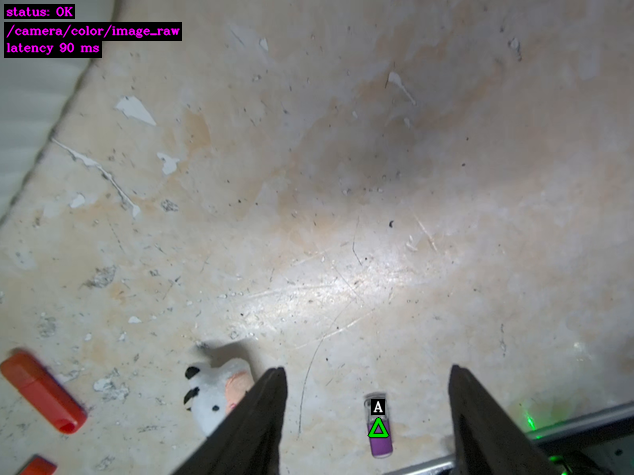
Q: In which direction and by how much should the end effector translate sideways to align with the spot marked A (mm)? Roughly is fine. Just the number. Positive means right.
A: 16
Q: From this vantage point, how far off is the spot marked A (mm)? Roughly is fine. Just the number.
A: 204
